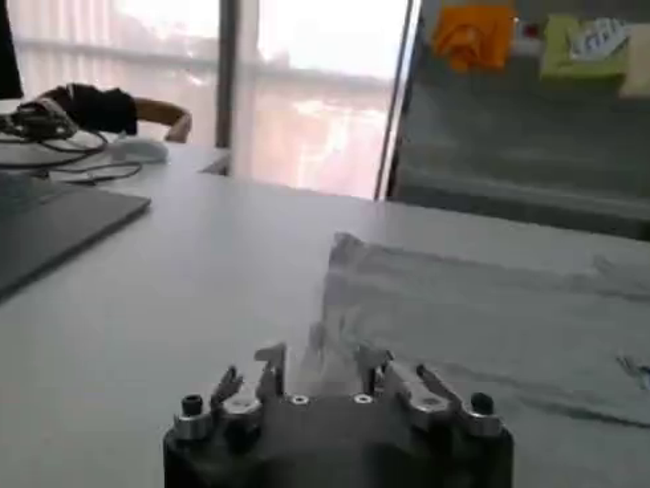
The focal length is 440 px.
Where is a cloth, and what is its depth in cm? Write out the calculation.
Pixel: (474, 32)
Edges: (433, 38), (511, 38)
Apparent size = 511 − 433 = 78 px
Actual size ≈ 18.6 cm
Distance from the camera = focal length × actual size / apparent size = 440 × 18.6 / 78 = 104.9 cm
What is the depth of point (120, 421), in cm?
25.8
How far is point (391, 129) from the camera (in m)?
1.569
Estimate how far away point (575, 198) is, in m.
1.167
